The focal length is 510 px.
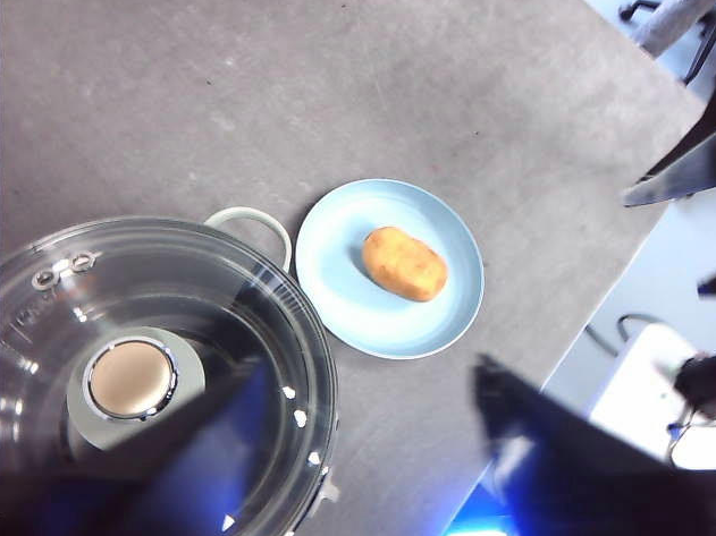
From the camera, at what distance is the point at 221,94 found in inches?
23.17

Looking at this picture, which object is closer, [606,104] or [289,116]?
[289,116]

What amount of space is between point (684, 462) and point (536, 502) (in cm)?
70.9

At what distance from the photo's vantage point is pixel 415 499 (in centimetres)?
46.9

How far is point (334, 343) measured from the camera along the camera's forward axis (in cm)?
50.6

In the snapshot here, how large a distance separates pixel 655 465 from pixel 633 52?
0.885 metres

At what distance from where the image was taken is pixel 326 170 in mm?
582

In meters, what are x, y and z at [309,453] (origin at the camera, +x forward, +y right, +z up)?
(0.344, -0.032, -0.124)

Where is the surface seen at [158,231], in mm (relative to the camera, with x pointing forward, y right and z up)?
(368, -141, 26)

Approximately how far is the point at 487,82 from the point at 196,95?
37.4cm

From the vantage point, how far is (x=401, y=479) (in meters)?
0.473

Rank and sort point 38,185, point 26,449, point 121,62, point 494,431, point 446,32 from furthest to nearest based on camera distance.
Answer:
point 446,32, point 121,62, point 38,185, point 26,449, point 494,431

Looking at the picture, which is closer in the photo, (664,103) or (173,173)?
(173,173)

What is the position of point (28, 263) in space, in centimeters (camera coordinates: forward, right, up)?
(33.8, -21.2, 0.3)

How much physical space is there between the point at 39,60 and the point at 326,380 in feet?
1.549

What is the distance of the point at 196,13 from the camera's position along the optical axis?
0.624m

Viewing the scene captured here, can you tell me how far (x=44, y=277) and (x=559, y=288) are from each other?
1.655ft

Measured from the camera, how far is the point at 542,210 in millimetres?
630

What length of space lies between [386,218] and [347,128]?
12.5cm

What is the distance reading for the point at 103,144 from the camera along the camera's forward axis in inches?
20.89

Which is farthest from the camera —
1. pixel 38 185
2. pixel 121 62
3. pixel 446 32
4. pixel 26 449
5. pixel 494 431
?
pixel 446 32

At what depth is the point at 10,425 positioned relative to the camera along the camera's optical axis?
1.091 ft

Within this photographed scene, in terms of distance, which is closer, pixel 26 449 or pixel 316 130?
pixel 26 449
